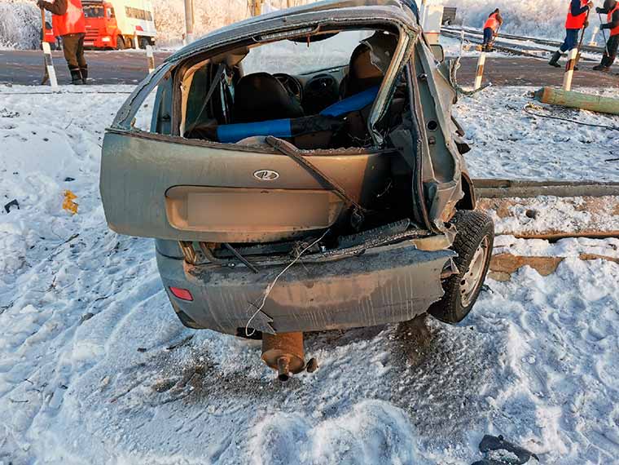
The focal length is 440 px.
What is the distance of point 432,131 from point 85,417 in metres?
2.41

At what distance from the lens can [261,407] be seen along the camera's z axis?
93.6 inches

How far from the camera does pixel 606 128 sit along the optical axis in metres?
6.69

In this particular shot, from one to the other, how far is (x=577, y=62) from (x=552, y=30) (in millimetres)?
31776

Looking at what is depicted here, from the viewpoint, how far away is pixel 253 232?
2195mm

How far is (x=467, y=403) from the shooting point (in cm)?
233

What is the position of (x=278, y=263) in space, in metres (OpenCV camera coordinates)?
(-0.15, 0.15, 2.18)

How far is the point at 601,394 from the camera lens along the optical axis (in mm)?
2322

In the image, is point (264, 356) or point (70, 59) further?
point (70, 59)

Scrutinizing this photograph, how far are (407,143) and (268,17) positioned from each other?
1.09m

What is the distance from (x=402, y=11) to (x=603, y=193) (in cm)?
274

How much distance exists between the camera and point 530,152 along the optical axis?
5.91 metres

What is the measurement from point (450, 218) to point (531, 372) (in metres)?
0.98

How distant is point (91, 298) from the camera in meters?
3.43

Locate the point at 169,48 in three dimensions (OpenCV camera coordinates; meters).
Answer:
(-8.08, -10.57, 25.41)

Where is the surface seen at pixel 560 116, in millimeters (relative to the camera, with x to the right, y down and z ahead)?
(4192, -1936, 7367)

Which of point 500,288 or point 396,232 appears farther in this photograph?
point 500,288

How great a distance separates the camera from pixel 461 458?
2041 millimetres

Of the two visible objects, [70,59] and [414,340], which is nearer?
[414,340]

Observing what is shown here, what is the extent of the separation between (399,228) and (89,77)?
38.2ft

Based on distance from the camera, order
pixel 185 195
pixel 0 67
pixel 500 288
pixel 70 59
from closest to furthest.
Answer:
pixel 185 195 < pixel 500 288 < pixel 70 59 < pixel 0 67

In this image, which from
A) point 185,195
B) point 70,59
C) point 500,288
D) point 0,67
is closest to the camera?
point 185,195

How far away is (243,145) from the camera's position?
208 cm
